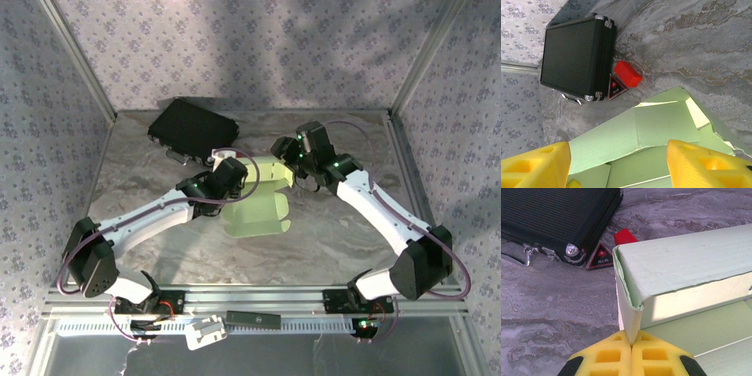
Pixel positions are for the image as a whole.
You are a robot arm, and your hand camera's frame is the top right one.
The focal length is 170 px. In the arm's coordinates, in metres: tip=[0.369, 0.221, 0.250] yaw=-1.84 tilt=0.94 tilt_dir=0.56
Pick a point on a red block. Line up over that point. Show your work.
Red block: pixel (627, 73)
Spot straight below the gripper: (676, 134)
Offset right in the picture ≈ -0.163 m
Offset up in the picture ≈ 0.098 m
Picture right, in the arm's axes = (cos(yaw), sin(yaw)) = (cos(-1.84), sin(-1.84)) = (-0.266, -0.964)
Picture up, in the arm's axes = (-sin(yaw), cos(yaw)) = (0.964, -0.266)
Move = offset right × picture right + offset up × picture up = -0.163 × (-0.266, -0.964) + 0.098 × (0.964, -0.266) = (0.138, 0.131) m
Target = tip + move = (0.369, 0.221) + (0.138, 0.131) = (0.507, 0.352) m
Distance to move = √(0.138² + 0.131²) = 0.190 m
Already lined up (within 0.02 m)? 0.190 ≥ 0.02, so no
